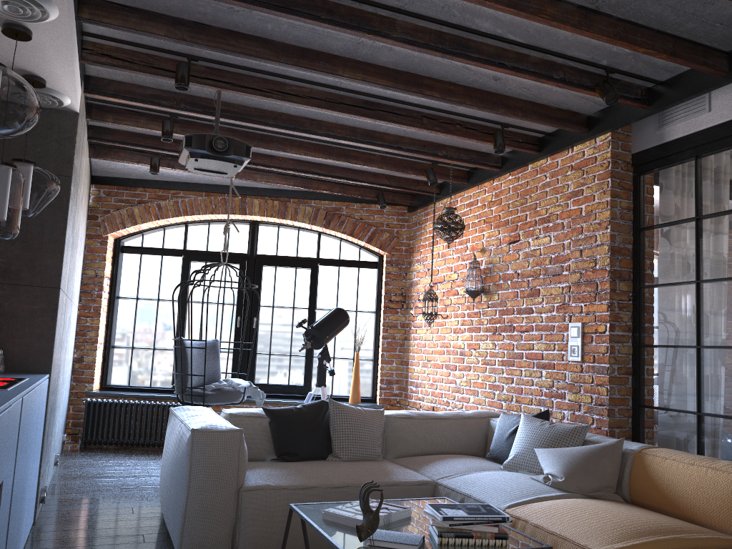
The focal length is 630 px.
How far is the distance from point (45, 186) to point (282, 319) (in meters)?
41.3

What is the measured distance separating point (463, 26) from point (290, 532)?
271cm

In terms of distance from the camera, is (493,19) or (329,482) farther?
(329,482)

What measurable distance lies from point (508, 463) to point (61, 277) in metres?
2.86

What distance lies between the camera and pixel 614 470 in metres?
3.27

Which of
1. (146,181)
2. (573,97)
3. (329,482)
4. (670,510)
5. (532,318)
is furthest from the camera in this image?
(146,181)

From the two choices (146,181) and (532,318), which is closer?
(532,318)

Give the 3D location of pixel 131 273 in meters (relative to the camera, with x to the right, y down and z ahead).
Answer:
(-15.59, -0.35, 42.21)

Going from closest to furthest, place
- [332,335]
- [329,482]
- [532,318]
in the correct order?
[329,482] < [532,318] < [332,335]

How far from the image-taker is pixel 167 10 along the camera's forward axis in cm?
321

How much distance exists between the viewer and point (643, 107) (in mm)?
3810

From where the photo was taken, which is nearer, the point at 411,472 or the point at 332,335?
the point at 411,472

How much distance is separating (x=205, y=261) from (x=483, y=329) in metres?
3.19

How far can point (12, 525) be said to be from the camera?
8.37 ft

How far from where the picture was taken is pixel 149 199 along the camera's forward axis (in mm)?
6637

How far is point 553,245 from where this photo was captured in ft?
15.0

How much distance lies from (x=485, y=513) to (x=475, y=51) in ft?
7.54

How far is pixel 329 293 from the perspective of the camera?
146 feet

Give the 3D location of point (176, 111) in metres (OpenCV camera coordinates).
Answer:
(-1.28, -1.13, 4.29)

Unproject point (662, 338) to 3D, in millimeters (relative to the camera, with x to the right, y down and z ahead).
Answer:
(1804, 365, 3861)

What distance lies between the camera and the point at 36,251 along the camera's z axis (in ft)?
12.1

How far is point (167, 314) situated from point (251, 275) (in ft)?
124

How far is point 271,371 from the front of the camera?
4371cm
